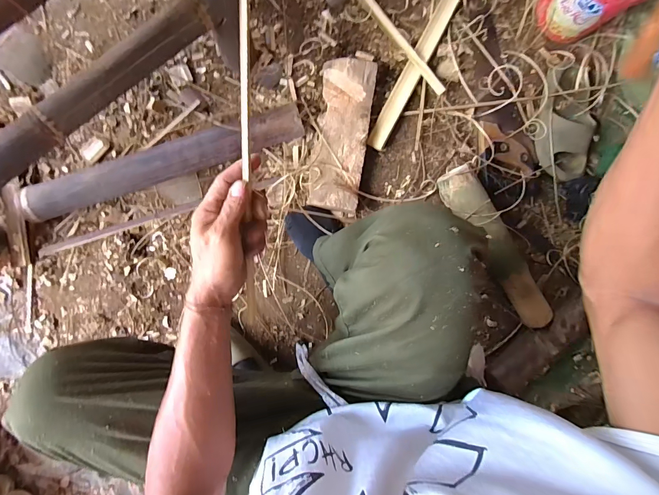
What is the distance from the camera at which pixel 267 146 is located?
0.707 m

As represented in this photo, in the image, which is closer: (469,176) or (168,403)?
(168,403)

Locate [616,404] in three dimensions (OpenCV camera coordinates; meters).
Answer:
(0.238, 0.130, 0.291)

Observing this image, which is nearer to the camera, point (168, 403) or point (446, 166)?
point (168, 403)

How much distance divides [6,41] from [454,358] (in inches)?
38.03

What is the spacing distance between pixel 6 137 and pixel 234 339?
0.484m

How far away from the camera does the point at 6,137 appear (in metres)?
0.508

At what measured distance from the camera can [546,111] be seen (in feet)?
2.385

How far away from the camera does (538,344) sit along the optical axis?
71.2cm

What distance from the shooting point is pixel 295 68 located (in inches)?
28.54

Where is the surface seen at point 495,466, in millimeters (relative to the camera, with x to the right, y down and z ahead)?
(138, 182, 290)

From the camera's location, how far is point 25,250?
69.0cm

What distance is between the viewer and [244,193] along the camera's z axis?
14.04 inches

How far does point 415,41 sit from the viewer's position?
0.732 m

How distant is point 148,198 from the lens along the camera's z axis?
717 mm

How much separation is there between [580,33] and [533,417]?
79.3 cm

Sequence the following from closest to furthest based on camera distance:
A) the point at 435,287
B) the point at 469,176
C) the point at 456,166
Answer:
1. the point at 435,287
2. the point at 469,176
3. the point at 456,166

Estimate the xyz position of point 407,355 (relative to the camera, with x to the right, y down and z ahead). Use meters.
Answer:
(0.080, 0.109, 0.356)

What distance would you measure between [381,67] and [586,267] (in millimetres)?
570

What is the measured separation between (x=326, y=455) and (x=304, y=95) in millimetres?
648

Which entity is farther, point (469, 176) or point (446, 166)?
point (446, 166)

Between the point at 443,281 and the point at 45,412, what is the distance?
421mm

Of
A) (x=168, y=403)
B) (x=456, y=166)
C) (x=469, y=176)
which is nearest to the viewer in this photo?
(x=168, y=403)
